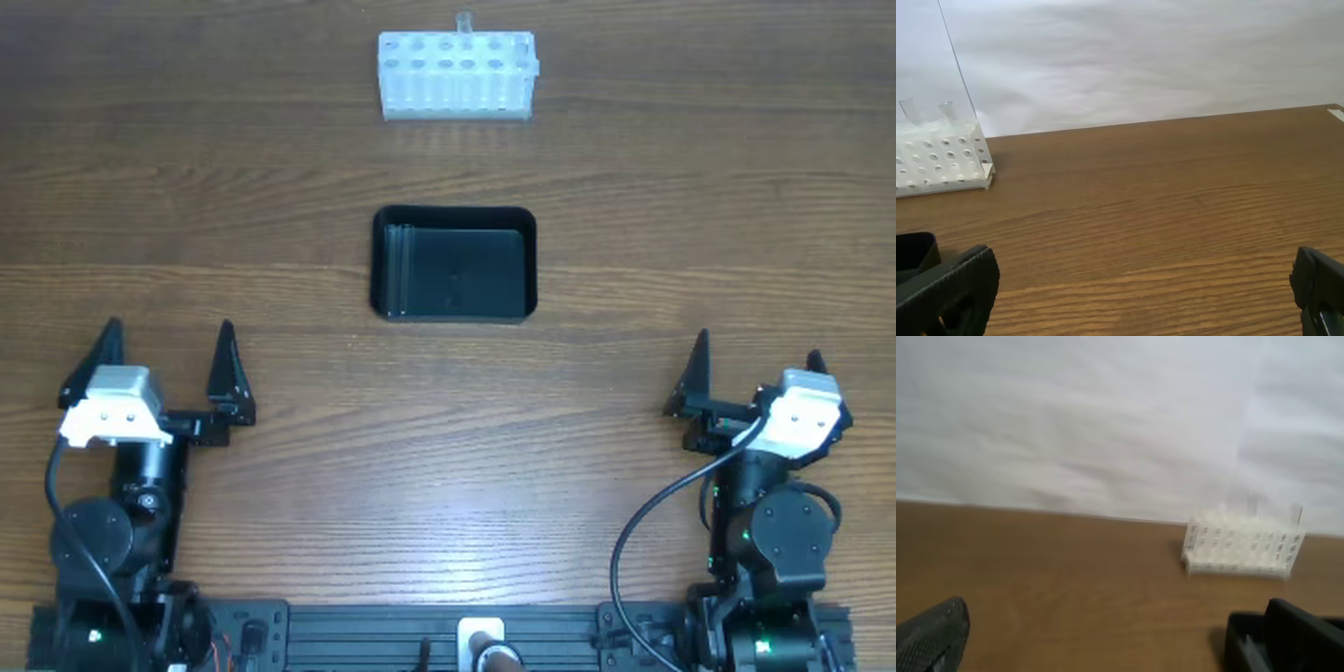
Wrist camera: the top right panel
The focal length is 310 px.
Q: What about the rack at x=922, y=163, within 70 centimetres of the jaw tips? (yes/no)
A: Yes.
